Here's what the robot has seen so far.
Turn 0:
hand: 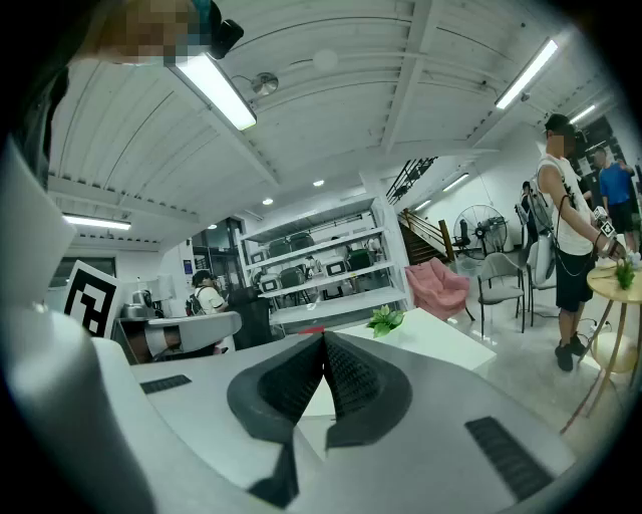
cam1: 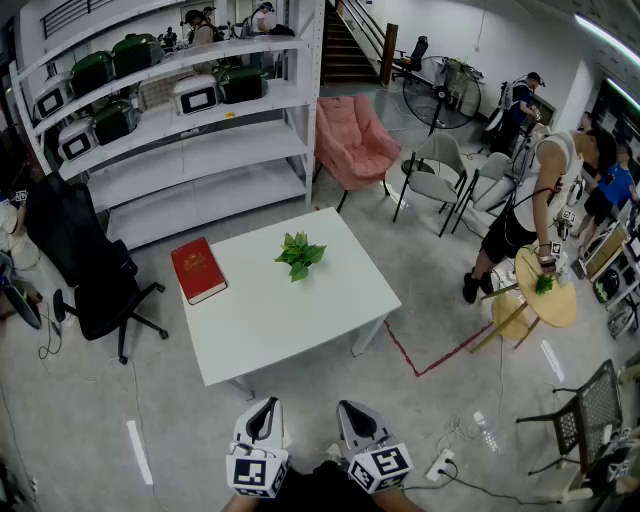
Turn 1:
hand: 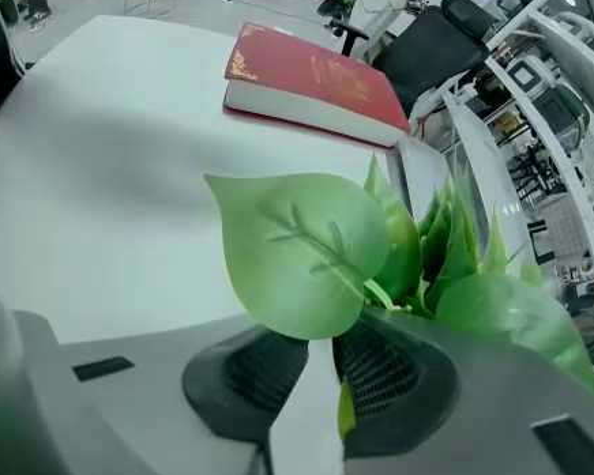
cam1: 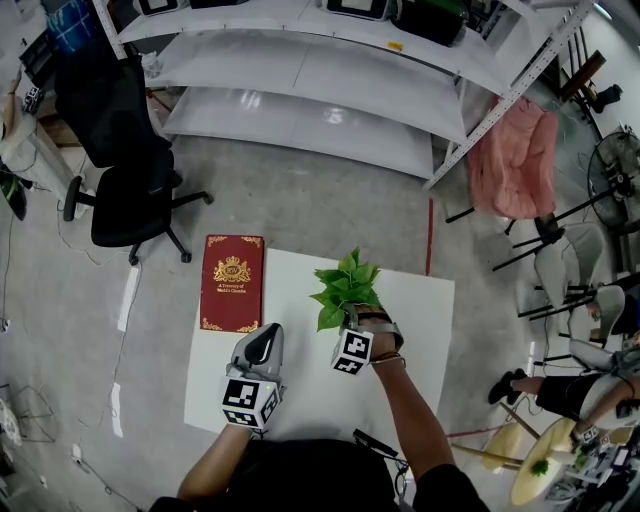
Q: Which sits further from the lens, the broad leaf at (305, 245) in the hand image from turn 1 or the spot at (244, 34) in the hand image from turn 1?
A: the spot at (244, 34) in the hand image from turn 1
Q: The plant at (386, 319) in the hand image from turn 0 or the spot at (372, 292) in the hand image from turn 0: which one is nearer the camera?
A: the plant at (386, 319) in the hand image from turn 0
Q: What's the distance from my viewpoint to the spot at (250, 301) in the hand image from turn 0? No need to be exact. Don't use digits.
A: five feet
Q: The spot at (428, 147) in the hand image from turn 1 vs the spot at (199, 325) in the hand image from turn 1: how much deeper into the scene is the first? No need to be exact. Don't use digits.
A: four feet
